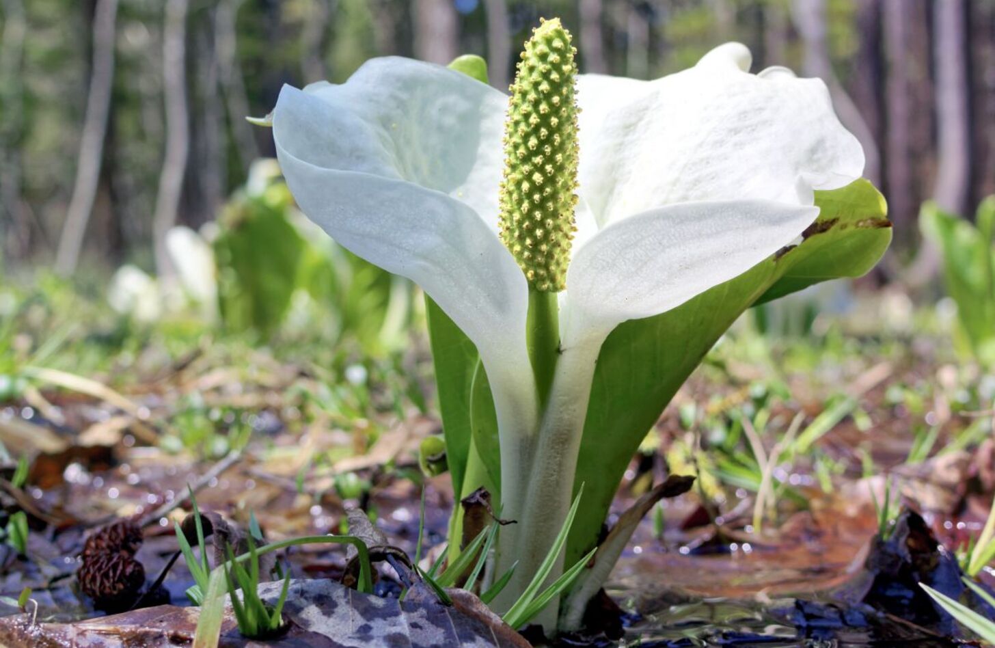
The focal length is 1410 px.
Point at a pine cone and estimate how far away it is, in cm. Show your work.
Location: (113, 565)
Opposite edges: (106, 610), (119, 519)
Size in pixels = √((119 - 106)² + (610 - 519)²) = 92 px
True size ≈ 3.0 cm
Depth = focal length · true size / size in pixels = 1410 · 3.0 / 92 = 46.0 cm
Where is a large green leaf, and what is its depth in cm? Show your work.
Location: (695, 333)
Opposite edges: (566, 556), (870, 186)
Size in pixels = √((870 - 566)² + (556 - 186)²) = 479 px
True size ≈ 14.3 cm
Depth = focal length · true size / size in pixels = 1410 · 14.3 / 479 = 42.1 cm
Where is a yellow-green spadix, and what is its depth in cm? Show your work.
Location: (540, 159)
Opposite edges: (536, 289), (548, 20)
Size in pixels = √((548 - 536)² + (289 - 20)²) = 269 px
True size ≈ 7.5 cm
Depth = focal length · true size / size in pixels = 1410 · 7.5 / 269 = 39.3 cm
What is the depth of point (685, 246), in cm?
36.5
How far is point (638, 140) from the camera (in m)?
0.429
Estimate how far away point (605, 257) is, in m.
0.373
